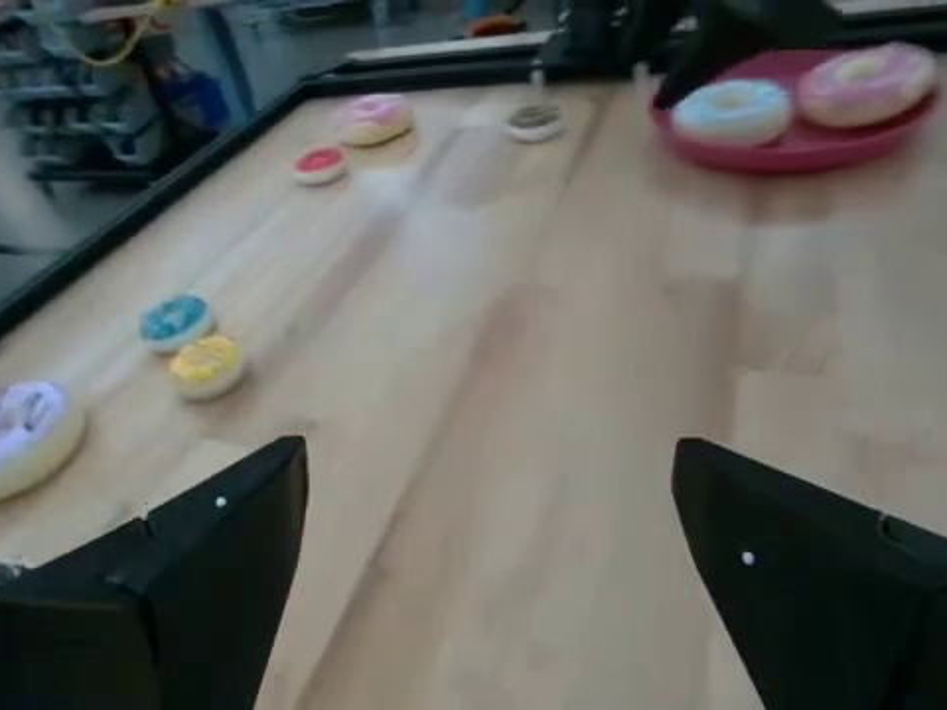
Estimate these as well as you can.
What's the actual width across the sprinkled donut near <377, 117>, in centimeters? 7.3 cm
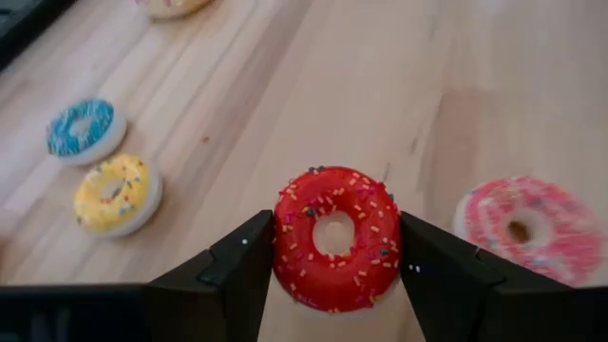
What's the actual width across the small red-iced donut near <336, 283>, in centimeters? 3.6 cm
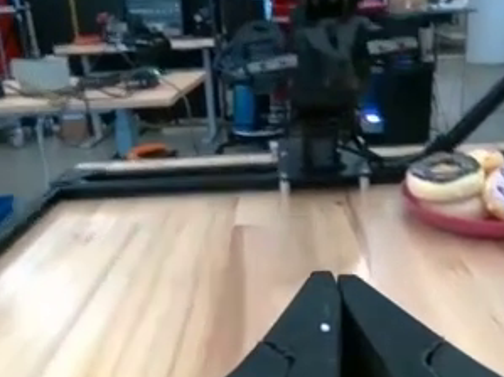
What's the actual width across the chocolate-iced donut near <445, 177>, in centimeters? 7.8 cm
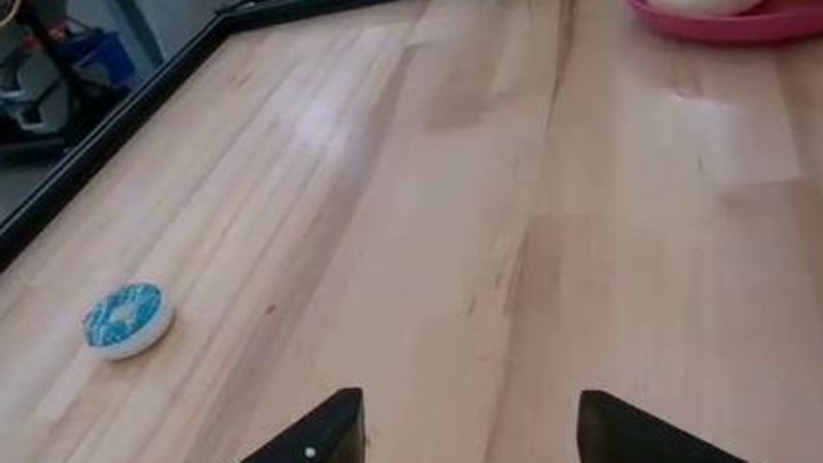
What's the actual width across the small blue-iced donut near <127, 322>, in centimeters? 4.6 cm
